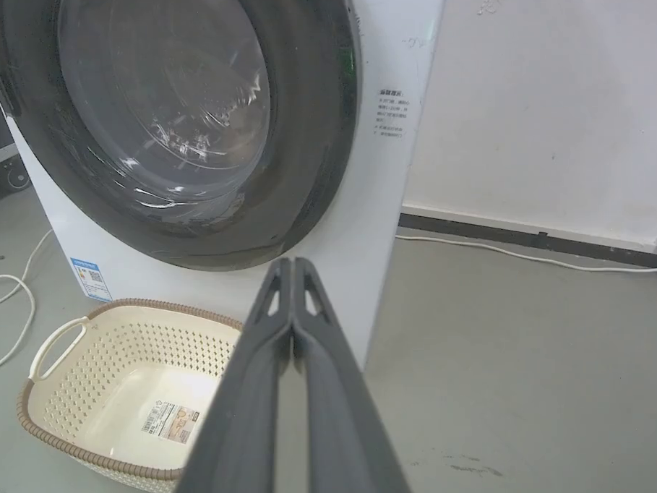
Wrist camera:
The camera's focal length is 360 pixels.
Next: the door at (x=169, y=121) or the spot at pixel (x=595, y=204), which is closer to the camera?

door at (x=169, y=121)

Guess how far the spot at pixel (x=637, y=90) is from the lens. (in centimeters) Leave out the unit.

78.0

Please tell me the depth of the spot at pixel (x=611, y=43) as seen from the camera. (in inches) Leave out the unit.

29.2

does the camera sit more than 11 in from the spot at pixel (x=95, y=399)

Yep

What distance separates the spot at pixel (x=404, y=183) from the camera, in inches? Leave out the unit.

16.2

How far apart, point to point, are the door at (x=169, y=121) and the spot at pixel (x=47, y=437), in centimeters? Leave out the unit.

43.9

